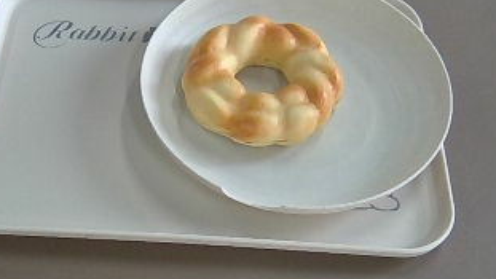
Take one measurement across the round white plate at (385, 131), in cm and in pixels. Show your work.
Actual span ≈ 20.6 cm
Edges: (142, 94), (450, 94)
Apparent span = 450 - 142 = 308 px
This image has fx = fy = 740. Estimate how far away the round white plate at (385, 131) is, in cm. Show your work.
Distance from the camera = focal length · actual span / apparent span = 740 · 20.6 / 308 = 49.5 cm
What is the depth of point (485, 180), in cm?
47.5
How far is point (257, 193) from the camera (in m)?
0.461
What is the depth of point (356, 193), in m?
0.463
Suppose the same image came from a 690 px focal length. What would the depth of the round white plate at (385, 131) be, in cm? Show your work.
Distance from the camera = focal length · actual span / apparent span = 690 · 20.6 / 308 = 46.1 cm
